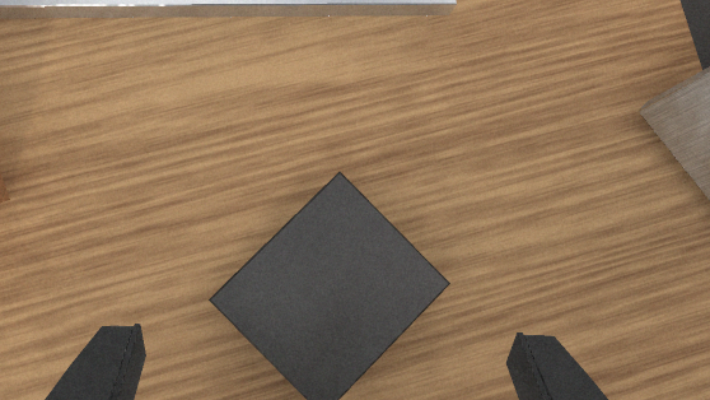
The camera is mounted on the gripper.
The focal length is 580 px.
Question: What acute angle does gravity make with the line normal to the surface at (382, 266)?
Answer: 0 deg.

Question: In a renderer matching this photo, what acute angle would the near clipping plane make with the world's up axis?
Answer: 79 deg.

